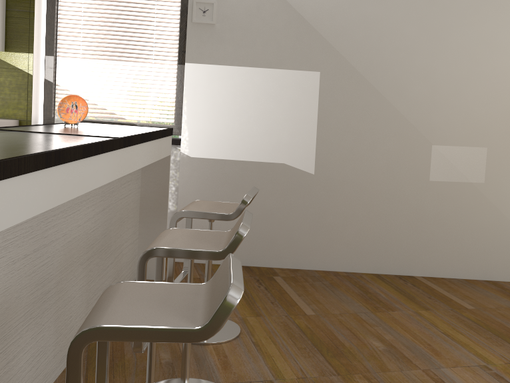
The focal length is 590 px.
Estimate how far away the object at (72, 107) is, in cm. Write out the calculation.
Edges: (56, 109), (88, 109)
Physical size ≈ 19.1 cm
Size in the image = 88 - 56 = 32 px
Depth = focal length · physical size / size in the image = 590 · 19.1 / 32 = 352.2 cm
